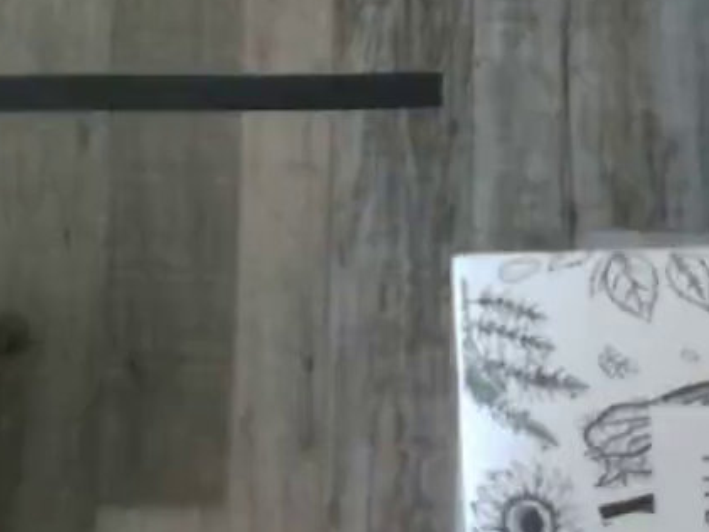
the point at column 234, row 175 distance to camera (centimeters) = 51.9
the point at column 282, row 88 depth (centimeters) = 52.1
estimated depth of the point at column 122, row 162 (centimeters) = 52.5
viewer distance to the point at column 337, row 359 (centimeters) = 50.6
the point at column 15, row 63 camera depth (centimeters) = 53.4
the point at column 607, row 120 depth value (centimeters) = 50.5
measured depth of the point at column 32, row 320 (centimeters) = 52.1
